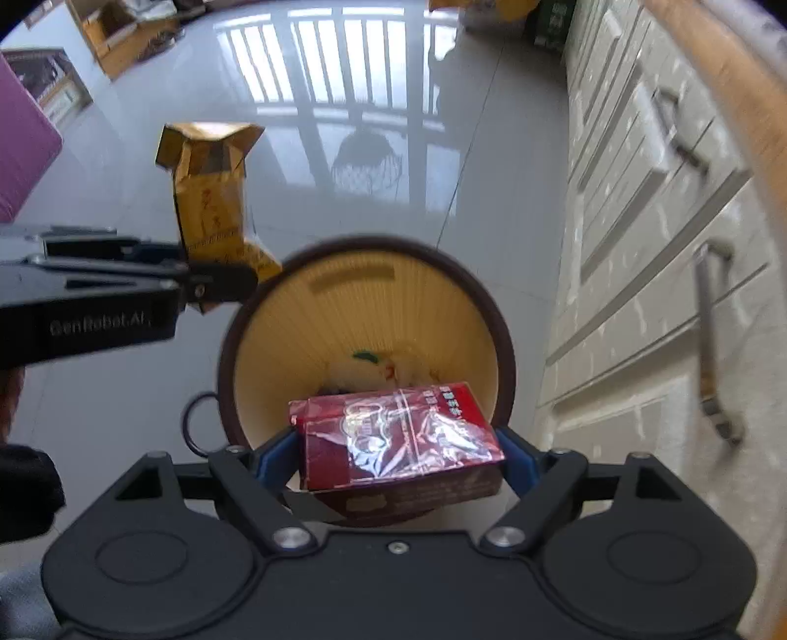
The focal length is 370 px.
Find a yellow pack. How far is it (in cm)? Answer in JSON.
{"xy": [211, 191], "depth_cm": 13.8}
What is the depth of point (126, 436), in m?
0.508
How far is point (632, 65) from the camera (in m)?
0.272
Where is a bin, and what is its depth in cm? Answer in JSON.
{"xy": [487, 314], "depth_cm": 28.9}
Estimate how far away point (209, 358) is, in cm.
55.4
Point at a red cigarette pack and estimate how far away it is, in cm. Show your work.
Location: (398, 438)
Opposite edges: (303, 461), (497, 442)
Span in pixels = √((497 − 303)² + (461 − 442)²) = 195 px
Actual span ≈ 6.6 cm
Depth = focal length × actual span / span in pixels = 370 × 6.6 / 195 = 12.5 cm
